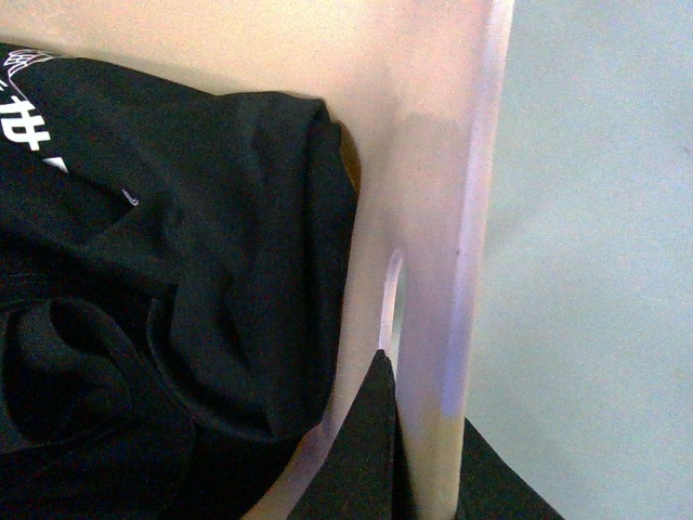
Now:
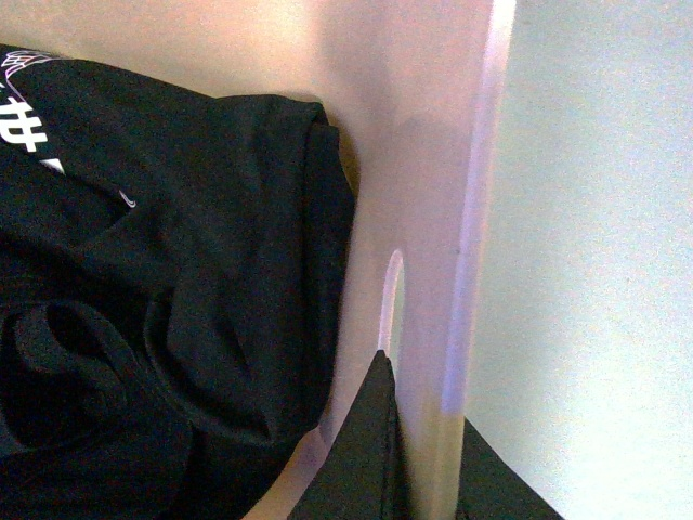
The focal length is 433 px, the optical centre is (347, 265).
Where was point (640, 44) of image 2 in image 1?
[642, 45]
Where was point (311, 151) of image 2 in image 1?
[315, 152]
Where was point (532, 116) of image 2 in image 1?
[533, 116]
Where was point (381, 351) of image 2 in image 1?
on the gripper
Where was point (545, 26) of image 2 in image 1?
[546, 27]
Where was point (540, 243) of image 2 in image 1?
[542, 242]
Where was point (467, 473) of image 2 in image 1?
on the gripper
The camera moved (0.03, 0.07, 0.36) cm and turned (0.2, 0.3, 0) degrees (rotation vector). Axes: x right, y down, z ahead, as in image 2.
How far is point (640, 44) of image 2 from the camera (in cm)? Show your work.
Match in image 1: (642, 45)
Lens distortion: small
Corrected for the turn = (642, 45) rotated by (-0.2, -0.3, 0) degrees = (638, 48)
Disparity in y = 48 - 44 = 4 px, too small to triangulate
Depth: about 32.6 cm
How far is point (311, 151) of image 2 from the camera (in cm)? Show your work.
Match in image 1: (315, 152)
Lens distortion: small
Corrected for the turn = (315, 152) rotated by (-0.2, -0.3, 0) degrees = (313, 154)
Disparity in y = 154 - 151 = 3 px, too small to triangulate
Depth: about 19.2 cm
